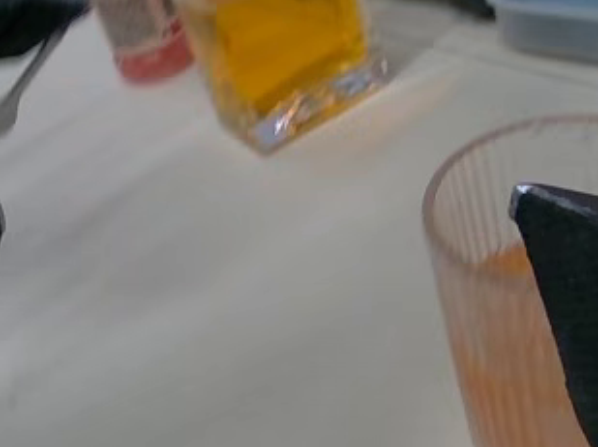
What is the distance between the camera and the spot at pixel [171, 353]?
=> About 313 mm
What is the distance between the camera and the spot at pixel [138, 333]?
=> About 327 mm
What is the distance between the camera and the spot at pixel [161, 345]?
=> About 318 mm
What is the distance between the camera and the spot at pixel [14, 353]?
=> About 333 mm
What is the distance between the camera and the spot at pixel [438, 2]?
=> About 494 mm
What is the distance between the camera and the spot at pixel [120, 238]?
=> About 384 mm
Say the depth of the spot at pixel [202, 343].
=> About 314 mm
